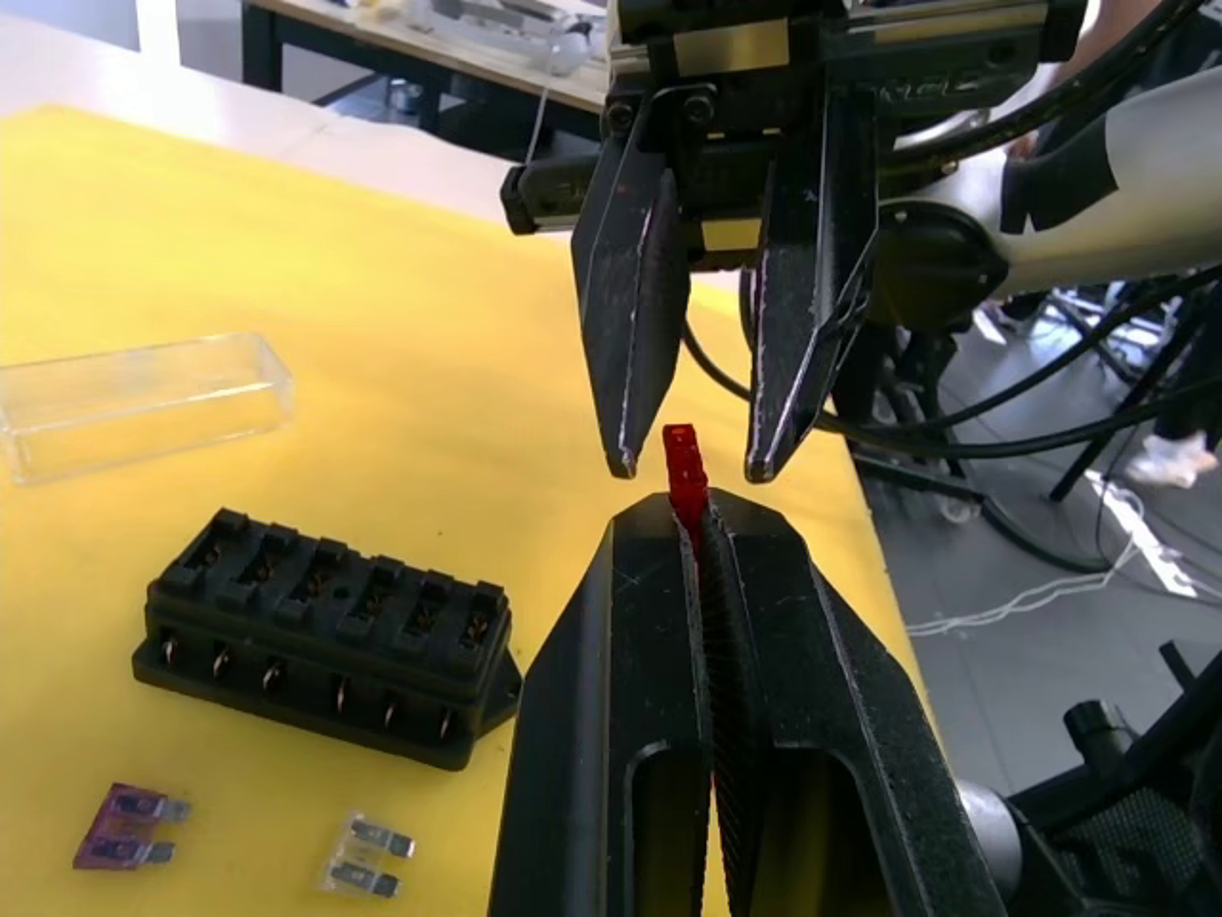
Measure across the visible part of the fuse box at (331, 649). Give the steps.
Physical span: about 5.0 cm
Edges: (309, 729), (358, 553)
Span in pixels = sqrt((358 - 309)^2 + (729 - 553)^2) = 183 px
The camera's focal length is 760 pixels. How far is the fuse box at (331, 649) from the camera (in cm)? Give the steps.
Depth = focal length * physical span / span in pixels = 760 * 5.0 / 183 = 20.8 cm
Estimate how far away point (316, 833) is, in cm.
19.0
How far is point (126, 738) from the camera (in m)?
0.194
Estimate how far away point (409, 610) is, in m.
0.211
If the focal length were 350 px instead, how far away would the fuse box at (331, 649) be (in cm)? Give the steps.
Depth = focal length * physical span / span in pixels = 350 * 5.0 / 183 = 9.6 cm
